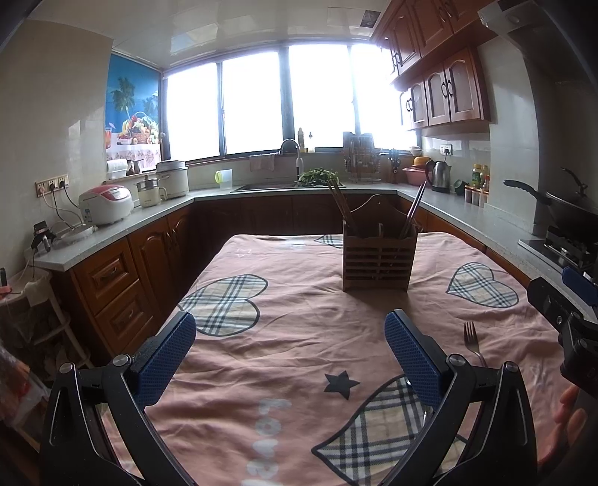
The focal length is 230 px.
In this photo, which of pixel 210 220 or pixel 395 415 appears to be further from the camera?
pixel 210 220

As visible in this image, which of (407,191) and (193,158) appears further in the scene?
(193,158)

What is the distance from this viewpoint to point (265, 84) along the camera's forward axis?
1861 millimetres

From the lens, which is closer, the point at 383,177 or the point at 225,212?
the point at 225,212

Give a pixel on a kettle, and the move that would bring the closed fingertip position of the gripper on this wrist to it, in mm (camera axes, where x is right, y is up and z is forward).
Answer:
(439,175), offset (1069, 526, 1187)

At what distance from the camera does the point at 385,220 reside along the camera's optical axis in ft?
1.454

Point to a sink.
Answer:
[283,184]

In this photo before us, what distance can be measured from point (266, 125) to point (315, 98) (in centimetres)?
54.9

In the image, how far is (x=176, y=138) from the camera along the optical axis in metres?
2.106

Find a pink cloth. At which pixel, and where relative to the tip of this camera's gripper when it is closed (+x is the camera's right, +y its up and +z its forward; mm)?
[299,329], offset (18, -99, 221)

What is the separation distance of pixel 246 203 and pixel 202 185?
83.2 centimetres

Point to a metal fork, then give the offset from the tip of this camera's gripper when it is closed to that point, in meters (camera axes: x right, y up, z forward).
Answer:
(474, 342), offset (0.300, -0.122, 0.125)

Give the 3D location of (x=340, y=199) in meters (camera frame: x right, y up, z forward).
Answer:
(0.106, 0.091, 0.450)

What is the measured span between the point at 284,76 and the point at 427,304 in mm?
2269

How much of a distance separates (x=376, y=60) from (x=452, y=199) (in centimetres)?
164.1

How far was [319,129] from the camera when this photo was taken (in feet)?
6.467

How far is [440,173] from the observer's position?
1.309 meters

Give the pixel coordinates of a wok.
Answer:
(561, 203)

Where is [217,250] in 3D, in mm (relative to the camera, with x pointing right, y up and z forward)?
(-522, -36, 1669)

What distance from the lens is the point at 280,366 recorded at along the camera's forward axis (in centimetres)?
27.7

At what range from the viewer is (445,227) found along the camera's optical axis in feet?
2.655

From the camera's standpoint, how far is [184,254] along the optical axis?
4.741 ft

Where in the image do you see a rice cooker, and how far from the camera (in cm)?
(106, 203), 91.5 cm
